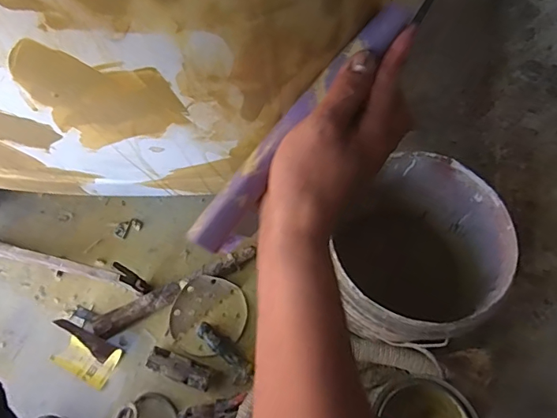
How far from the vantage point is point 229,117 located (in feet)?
1.14

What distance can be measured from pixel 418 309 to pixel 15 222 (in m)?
0.83

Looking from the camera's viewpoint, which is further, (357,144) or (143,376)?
(143,376)

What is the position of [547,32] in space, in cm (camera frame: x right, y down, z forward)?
(69.2, -45.9, 117.0)

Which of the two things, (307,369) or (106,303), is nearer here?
(307,369)

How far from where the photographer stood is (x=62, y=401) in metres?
0.82

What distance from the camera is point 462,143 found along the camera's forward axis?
1024 mm

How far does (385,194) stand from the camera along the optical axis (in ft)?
2.92

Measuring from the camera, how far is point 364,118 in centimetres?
33.0

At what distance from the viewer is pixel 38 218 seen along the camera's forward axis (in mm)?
961

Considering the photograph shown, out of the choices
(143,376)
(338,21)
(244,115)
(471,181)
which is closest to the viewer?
(338,21)

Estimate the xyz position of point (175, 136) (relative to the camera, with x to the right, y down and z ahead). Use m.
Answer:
(-0.085, -0.061, 0.370)

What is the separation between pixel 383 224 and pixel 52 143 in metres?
0.67

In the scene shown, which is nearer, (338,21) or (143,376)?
(338,21)

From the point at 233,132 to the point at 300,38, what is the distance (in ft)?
0.34

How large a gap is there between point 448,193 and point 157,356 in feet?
1.84

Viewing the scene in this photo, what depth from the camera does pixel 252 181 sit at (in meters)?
0.34

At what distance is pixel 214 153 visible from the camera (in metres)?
0.41

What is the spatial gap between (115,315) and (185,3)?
71.0 centimetres

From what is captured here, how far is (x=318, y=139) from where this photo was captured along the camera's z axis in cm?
30.6

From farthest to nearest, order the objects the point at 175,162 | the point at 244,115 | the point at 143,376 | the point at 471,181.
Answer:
the point at 143,376
the point at 471,181
the point at 175,162
the point at 244,115

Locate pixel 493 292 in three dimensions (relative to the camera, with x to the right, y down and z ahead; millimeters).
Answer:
(289, 108, 651)

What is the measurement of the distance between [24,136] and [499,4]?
1240mm
